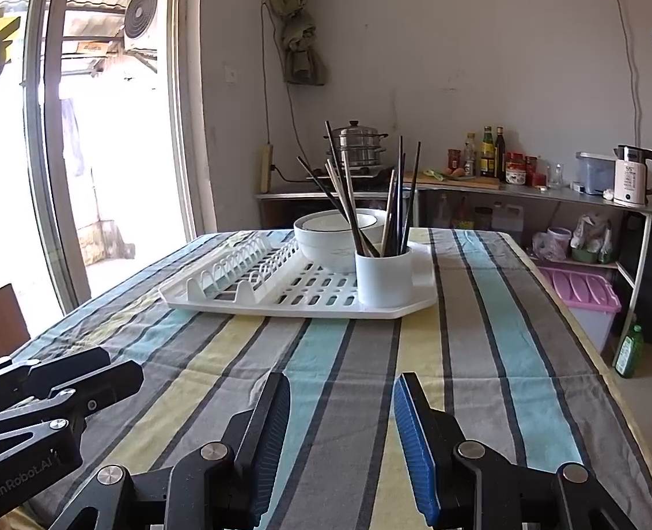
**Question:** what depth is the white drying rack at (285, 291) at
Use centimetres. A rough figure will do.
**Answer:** That's 49 centimetres.

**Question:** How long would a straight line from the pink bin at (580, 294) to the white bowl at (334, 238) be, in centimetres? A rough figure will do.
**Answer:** Somewhere around 127 centimetres.

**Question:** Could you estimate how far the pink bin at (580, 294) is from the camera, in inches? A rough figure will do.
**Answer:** Maybe 47 inches.

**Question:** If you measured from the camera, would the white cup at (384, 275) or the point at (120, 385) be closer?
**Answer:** The point at (120, 385) is closer.

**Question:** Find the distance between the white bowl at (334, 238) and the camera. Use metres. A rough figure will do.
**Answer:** 0.49 metres from the camera.

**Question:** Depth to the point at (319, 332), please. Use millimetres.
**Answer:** 384 millimetres from the camera.

